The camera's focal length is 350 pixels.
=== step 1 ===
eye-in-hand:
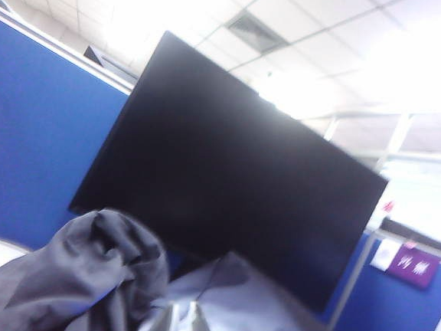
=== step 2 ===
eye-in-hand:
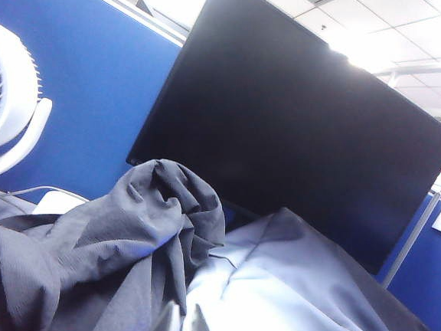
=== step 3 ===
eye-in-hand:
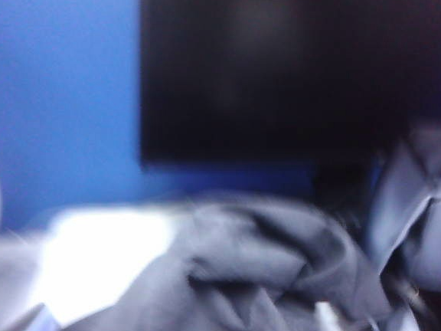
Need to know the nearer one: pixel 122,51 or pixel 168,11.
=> pixel 168,11
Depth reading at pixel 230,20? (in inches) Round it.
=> 13
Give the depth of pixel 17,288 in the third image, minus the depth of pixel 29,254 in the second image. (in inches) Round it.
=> 6
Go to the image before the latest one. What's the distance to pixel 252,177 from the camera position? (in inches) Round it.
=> 27
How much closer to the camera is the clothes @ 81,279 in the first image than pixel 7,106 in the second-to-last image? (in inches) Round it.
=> 4
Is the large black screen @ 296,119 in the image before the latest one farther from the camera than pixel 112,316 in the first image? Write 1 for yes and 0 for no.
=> 1
